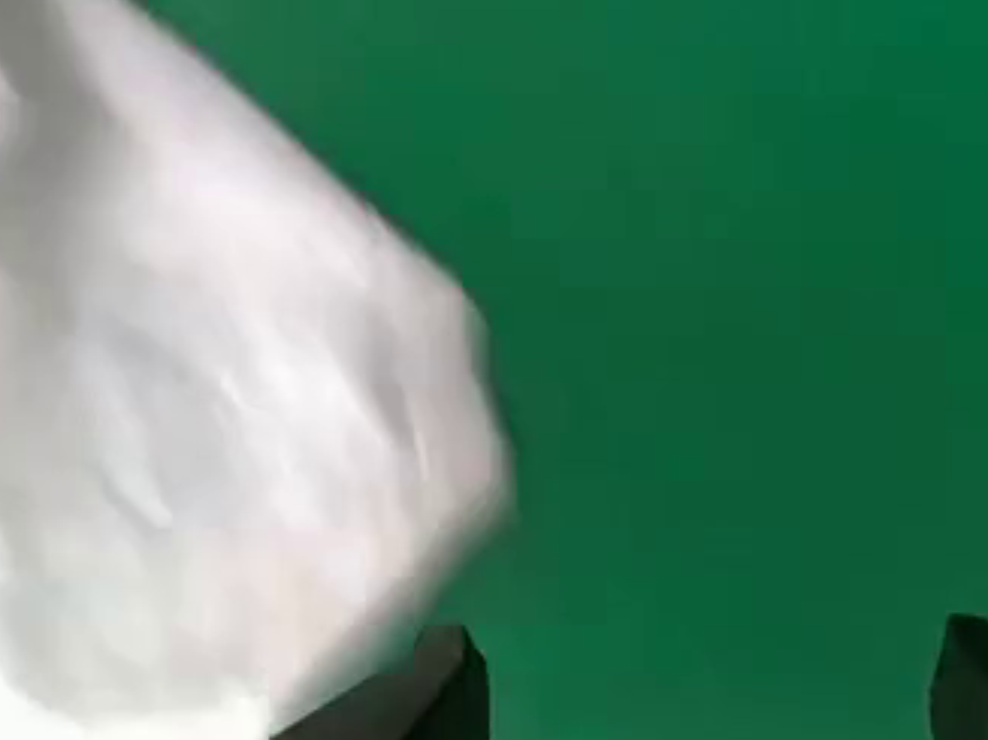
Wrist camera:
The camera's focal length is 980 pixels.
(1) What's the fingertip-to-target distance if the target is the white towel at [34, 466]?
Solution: About 127 millimetres.
